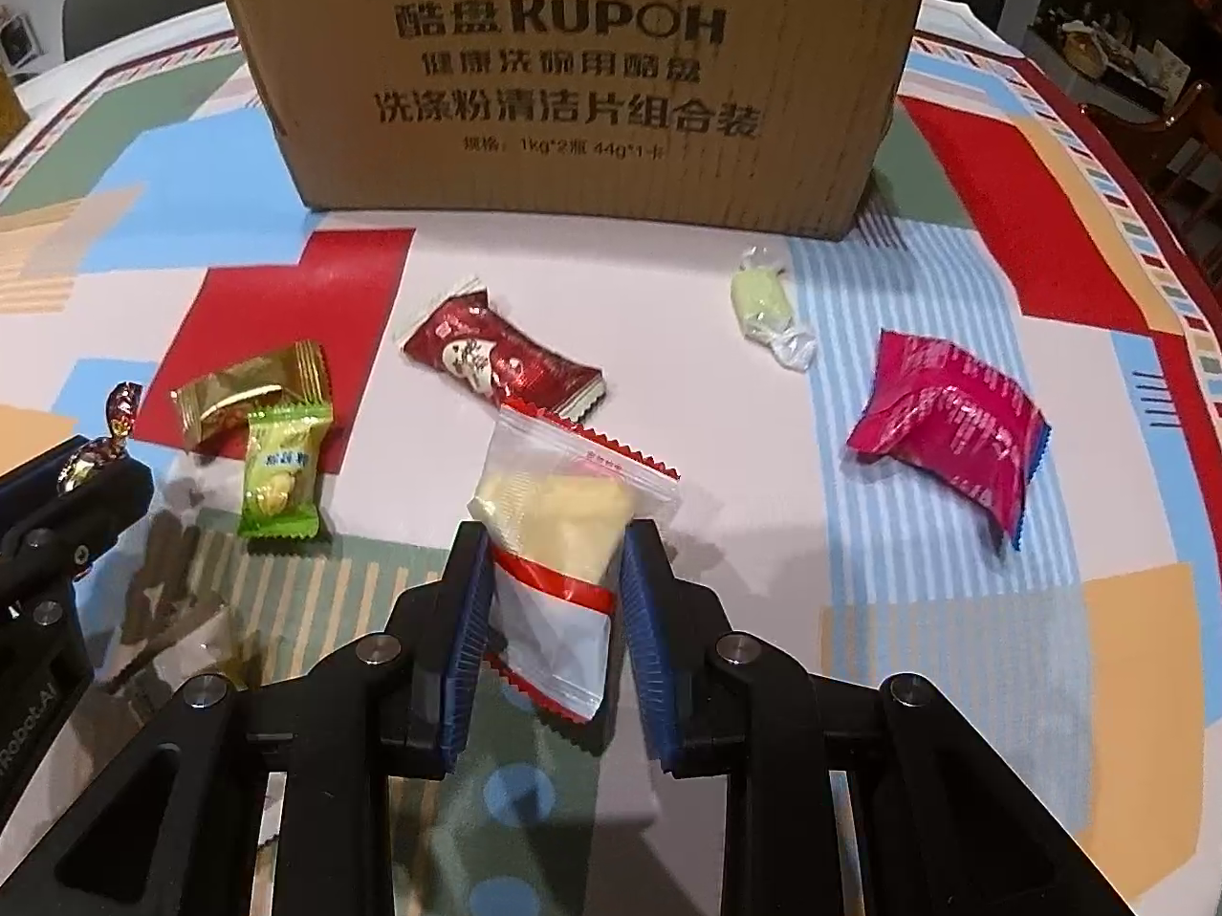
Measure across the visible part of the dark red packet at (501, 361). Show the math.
Physical size ≈ 5.9 cm
Endpoints: (429, 311), (583, 419)
Size in pixels = √((583 − 429)² + (419 − 311)²) = 188 px
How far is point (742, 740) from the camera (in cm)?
6.2
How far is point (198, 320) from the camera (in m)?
0.211
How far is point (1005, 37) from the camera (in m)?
1.642
